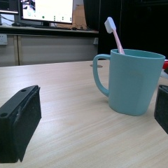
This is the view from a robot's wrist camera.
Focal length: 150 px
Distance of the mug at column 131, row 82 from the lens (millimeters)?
Approximately 233 millimeters.

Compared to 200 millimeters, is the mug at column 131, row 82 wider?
No.

